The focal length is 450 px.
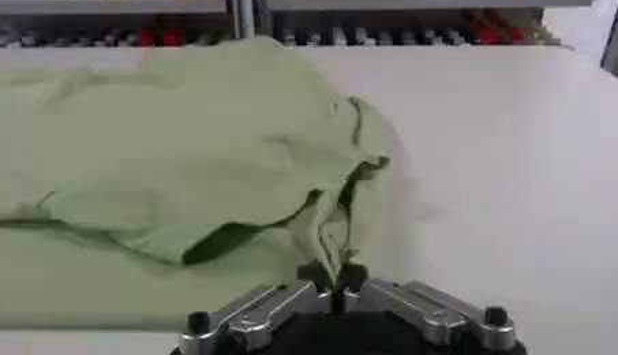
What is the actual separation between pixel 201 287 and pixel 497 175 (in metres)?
0.206

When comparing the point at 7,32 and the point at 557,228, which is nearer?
the point at 557,228

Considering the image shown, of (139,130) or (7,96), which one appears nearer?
(139,130)

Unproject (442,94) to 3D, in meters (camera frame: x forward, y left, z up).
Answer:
(0.417, -0.125, 0.077)

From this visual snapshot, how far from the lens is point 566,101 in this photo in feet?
1.333

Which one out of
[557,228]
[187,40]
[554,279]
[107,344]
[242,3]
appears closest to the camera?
[107,344]

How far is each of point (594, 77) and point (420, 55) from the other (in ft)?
0.590

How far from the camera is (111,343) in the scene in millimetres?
194

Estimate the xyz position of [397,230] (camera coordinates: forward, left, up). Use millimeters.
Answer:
(256, -51, -30)

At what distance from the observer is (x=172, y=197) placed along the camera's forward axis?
0.899 feet

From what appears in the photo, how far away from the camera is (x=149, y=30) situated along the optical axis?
1.311 meters

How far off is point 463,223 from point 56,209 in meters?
0.235

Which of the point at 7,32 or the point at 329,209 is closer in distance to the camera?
the point at 329,209

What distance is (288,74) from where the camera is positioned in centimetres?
43.9

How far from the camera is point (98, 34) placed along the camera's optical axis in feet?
4.345

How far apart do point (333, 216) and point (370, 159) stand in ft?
0.212

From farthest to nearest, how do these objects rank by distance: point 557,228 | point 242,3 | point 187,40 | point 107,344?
point 187,40
point 242,3
point 557,228
point 107,344

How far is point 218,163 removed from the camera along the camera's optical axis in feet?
0.986

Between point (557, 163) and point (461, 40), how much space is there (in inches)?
40.90

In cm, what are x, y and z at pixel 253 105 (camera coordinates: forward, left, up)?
(39.2, 4.8, 6.2)

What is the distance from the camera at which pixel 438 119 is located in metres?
0.373

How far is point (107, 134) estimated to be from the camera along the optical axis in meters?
0.351

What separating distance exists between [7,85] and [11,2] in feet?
3.258
